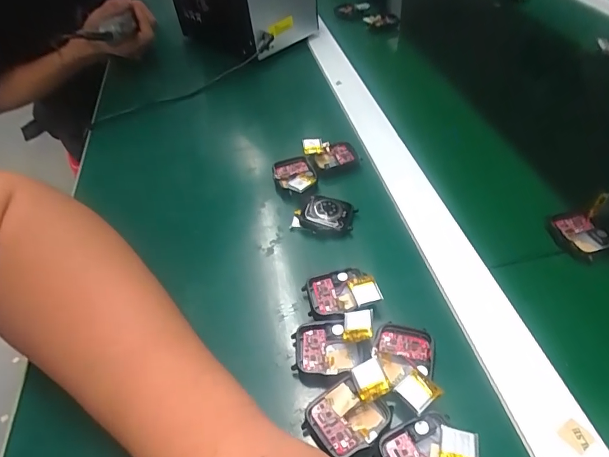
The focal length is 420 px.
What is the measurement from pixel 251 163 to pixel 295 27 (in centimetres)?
26.1

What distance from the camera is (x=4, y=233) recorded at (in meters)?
0.256

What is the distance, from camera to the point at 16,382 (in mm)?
1153

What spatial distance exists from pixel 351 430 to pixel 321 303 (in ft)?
0.285

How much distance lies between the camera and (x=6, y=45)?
649 mm

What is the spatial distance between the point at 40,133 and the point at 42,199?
2.776 ft

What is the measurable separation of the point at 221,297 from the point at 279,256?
5.6cm

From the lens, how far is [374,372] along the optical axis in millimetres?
246

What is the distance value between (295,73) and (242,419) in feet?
1.535

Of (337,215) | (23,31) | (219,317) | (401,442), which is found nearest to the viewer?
(401,442)

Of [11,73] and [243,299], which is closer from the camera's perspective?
[243,299]

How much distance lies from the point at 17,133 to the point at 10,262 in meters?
0.924

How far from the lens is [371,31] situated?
632 mm

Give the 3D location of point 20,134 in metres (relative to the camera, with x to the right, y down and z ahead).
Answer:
(-0.669, -0.221, 0.986)

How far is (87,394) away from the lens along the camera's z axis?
22.8 centimetres

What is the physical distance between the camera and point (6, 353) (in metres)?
1.148

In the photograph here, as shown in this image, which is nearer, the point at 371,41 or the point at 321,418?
the point at 321,418

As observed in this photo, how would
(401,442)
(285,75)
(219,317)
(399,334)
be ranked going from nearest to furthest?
(401,442), (399,334), (219,317), (285,75)

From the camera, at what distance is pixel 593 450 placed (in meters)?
0.226

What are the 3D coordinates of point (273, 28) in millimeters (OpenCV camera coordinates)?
(-40, -260, 542)

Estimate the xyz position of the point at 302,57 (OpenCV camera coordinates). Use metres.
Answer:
(-0.003, -0.238, 0.580)

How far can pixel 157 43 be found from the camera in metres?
0.606

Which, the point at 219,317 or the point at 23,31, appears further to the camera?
the point at 23,31
